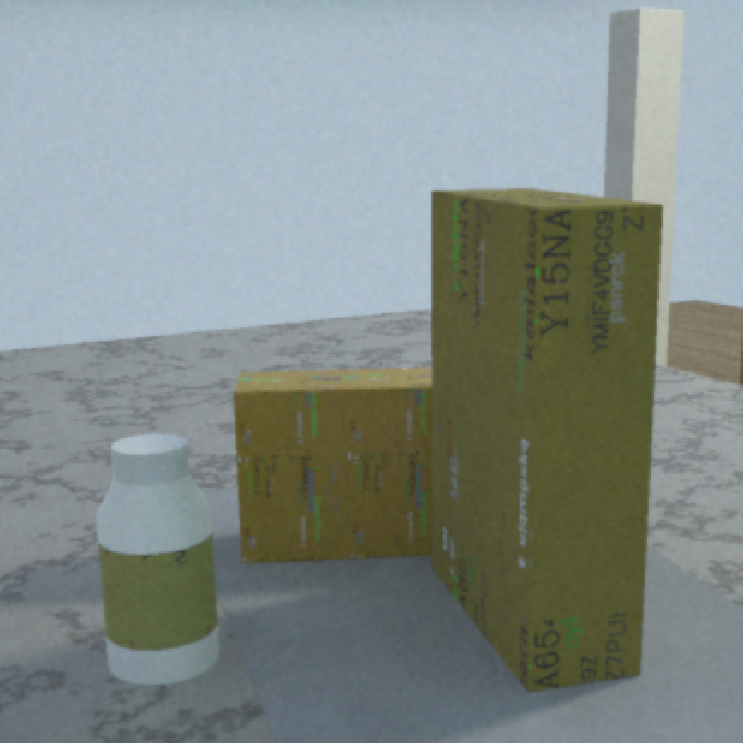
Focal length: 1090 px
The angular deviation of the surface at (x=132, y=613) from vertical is 0°.
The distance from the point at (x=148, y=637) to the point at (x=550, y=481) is 17 centimeters.
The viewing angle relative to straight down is 78°.
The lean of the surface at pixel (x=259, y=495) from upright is 0°.
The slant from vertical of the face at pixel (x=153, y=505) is 28°.
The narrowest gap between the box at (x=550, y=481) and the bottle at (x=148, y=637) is 11 centimeters.
